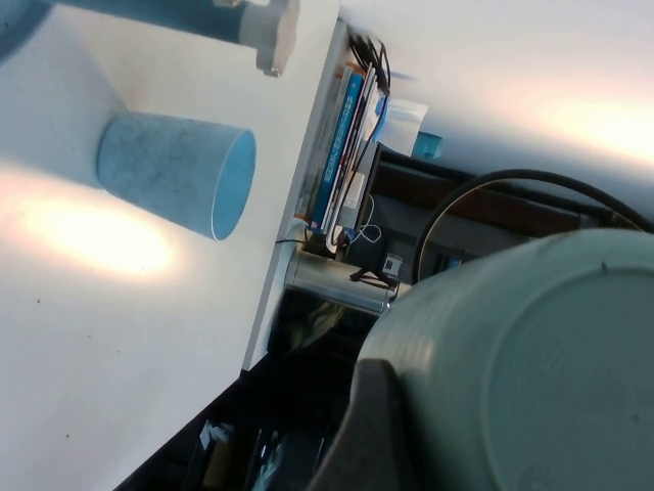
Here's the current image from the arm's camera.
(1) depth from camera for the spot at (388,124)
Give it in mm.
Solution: About 1371 millimetres.
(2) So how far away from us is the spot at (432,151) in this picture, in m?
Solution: About 2.009 metres.
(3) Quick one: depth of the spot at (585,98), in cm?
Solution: About 111.3 centimetres.
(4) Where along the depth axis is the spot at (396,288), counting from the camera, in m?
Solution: About 1.139 metres.
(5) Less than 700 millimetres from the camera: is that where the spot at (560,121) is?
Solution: No.
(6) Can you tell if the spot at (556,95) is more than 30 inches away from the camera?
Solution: Yes.
